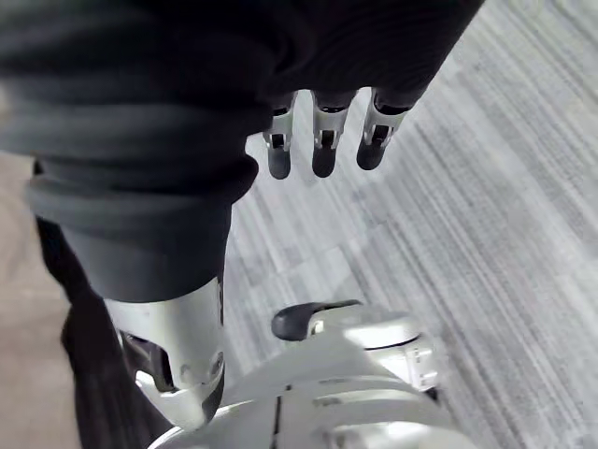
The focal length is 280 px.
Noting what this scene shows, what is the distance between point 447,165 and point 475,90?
185 millimetres

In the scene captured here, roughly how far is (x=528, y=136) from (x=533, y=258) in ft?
0.811

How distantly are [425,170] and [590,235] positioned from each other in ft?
0.993

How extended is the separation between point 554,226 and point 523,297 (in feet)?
0.472

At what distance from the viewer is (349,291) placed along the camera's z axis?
0.571m

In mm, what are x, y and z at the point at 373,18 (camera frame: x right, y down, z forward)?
(18, -48, 63)

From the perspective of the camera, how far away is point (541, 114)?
561mm

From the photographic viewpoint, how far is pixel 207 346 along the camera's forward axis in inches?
3.10

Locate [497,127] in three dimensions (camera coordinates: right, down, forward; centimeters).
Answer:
(42.2, -22.0, 57.5)

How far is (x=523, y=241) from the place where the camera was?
51.5 centimetres

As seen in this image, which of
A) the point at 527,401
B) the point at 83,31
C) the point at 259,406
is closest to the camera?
the point at 83,31

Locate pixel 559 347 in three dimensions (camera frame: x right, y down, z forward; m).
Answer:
(0.452, 0.190, 0.468)

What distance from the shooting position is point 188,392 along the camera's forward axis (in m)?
0.078

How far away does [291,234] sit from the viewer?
633 mm

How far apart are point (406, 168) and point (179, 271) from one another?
2.030 ft

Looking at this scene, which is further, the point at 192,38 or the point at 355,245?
the point at 355,245

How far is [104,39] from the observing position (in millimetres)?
38

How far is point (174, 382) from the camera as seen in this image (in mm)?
75

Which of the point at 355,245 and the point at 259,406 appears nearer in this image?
the point at 259,406

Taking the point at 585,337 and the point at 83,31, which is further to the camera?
the point at 585,337

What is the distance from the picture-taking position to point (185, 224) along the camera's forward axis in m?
0.060

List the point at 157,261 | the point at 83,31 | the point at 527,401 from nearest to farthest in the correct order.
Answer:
the point at 83,31 → the point at 157,261 → the point at 527,401
